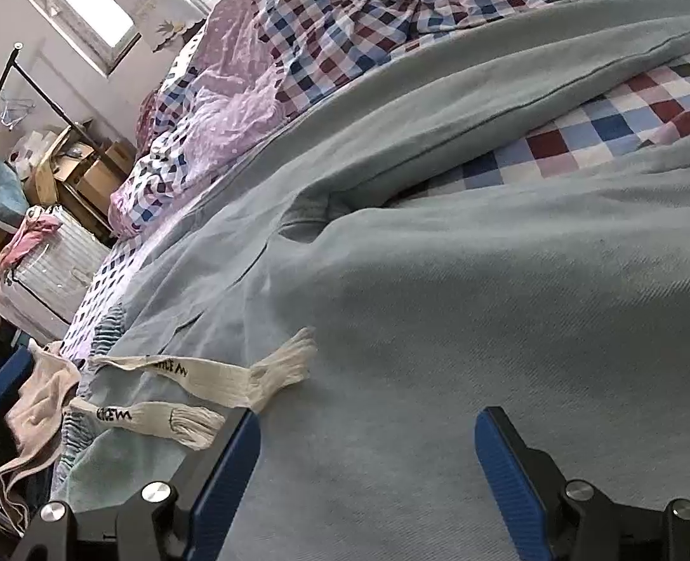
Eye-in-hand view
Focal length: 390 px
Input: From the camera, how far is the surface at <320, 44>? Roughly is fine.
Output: 613 millimeters.
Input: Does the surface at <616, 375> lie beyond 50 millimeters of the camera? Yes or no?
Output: Yes.
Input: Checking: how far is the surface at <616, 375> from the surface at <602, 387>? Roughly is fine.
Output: 6 millimeters.
